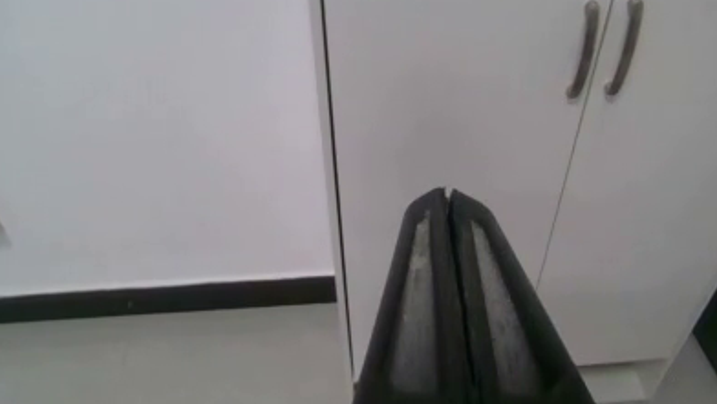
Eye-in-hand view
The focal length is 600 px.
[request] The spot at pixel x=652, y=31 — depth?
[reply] ~0.544m.
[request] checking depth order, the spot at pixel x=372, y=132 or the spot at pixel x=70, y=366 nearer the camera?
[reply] The spot at pixel x=372, y=132.
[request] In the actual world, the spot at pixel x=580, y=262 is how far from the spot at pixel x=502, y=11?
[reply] ~0.380m.
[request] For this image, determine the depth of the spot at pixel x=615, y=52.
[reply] ~0.552m.
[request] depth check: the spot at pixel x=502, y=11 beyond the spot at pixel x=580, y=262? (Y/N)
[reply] N.
